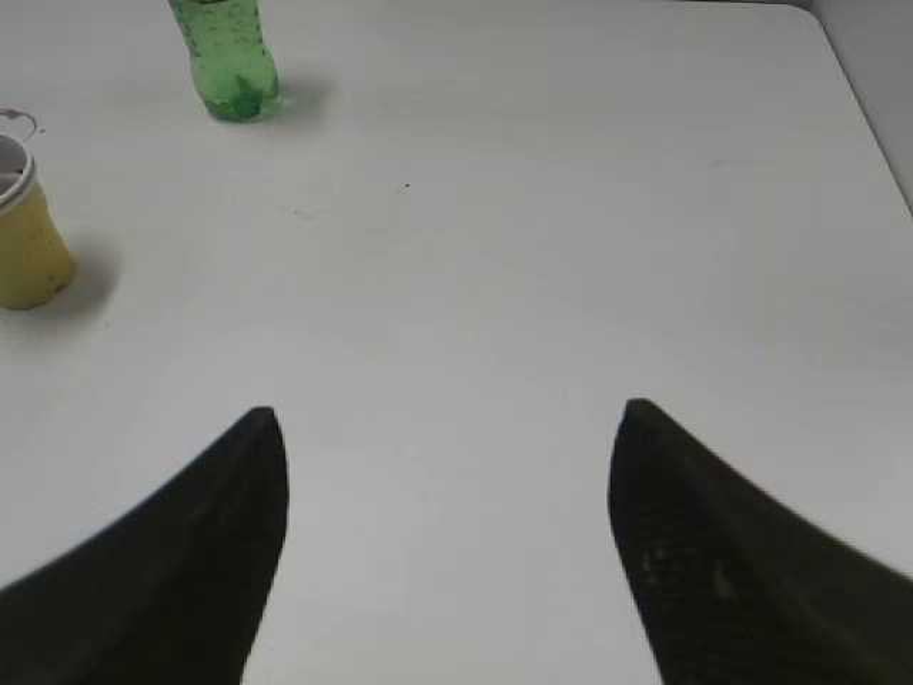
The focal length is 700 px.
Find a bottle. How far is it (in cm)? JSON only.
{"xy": [236, 79], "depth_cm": 49.3}
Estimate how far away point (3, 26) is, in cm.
60.0
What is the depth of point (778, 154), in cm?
49.5
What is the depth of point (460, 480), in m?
0.350
